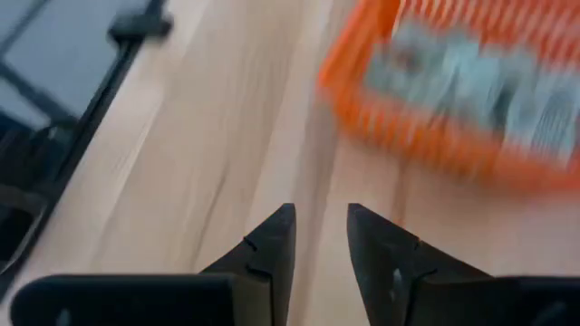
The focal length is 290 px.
Depth-wise, the point at (177,158) or the point at (214,43): which comes first?
A: the point at (214,43) B: the point at (177,158)

B

what is distance between the point at (502,25) and the point at (214,43)
A: 21.3 centimeters B: 40.1 centimeters C: 11.3 centimeters

A

Tell me the distance from the viewpoint to the point at (257,42).
A: 24.9 centimeters B: 15.5 centimeters

A

please estimate depth for the point at (121,78)
A: 24.7 centimeters B: 14.0 centimeters

A

How far away does the point at (25,184) sit from the point where this was shot?
A: 130.4 centimeters B: 19.7 centimeters C: 37.0 centimeters D: 69.5 centimeters

B

What depth would a depth sensor at the camera report for the point at (502,25)?
A: 31.2 centimeters B: 10.4 centimeters C: 6.0 centimeters D: 18.0 centimeters

D

What's the depth to the point at (255,91)?
A: 7.7 centimeters B: 22.6 centimeters C: 38.7 centimeters D: 13.1 centimeters

B

